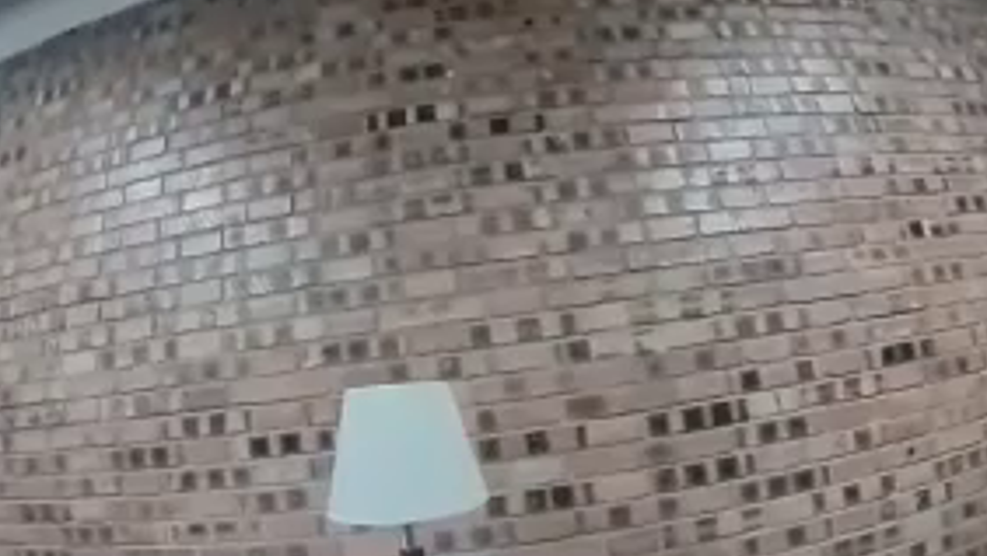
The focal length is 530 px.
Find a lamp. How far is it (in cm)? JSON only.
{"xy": [404, 470], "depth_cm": 61.6}
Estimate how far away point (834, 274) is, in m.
1.16
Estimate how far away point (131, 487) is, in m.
1.05
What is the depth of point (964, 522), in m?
1.07
